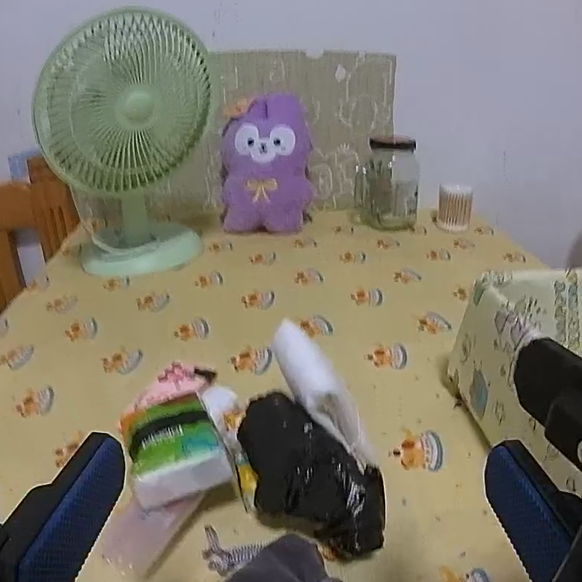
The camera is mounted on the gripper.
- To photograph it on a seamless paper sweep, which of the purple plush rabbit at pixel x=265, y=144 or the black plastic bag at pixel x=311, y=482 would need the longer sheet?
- the purple plush rabbit
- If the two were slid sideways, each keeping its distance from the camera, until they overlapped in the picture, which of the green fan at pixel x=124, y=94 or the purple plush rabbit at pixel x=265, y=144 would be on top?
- the green fan
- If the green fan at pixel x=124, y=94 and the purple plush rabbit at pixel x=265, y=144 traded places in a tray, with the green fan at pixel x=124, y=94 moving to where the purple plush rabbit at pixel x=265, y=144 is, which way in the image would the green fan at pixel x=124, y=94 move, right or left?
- right
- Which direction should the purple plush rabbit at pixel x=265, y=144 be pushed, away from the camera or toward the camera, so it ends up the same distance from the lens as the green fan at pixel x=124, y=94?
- toward the camera
